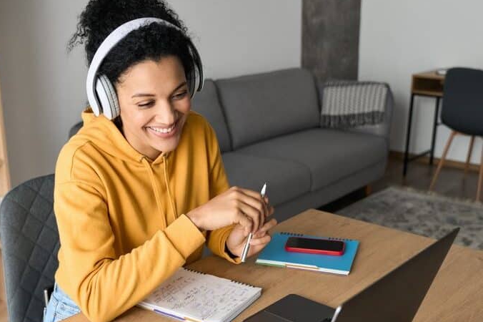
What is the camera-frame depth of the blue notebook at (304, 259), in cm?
131.2
